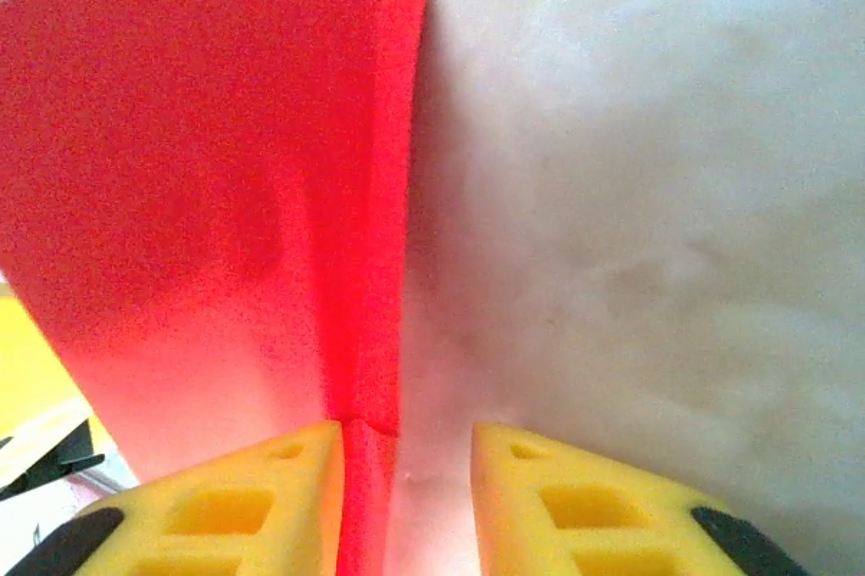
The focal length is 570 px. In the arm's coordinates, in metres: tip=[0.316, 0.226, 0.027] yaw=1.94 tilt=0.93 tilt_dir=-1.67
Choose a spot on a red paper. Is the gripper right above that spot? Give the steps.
Red paper: pixel (177, 134)
Going straight down, the gripper lands at: (478, 424)
Gap right in the image ≈ -0.034 m
Gap up in the image ≈ 0.053 m
Image right, in the arm's axes = (cos(yaw), sin(yaw)) = (cos(1.94), sin(1.94)) = (-0.361, 0.933)
Image up, in the arm's axes = (-sin(yaw), cos(yaw)) = (-0.933, -0.361)
Move = gap right · image right + gap up · image up = -0.034 · (-0.361, 0.933) + 0.053 · (-0.933, -0.361) = (-0.037, -0.051) m
Goal = tip + move = (0.316, 0.226) + (-0.037, -0.051) = (0.279, 0.175) m
Distance to move = √((-0.037)² + (-0.051)²) = 0.063 m
Lined up (within 0.02 m)? 0.063 ≥ 0.02, so no
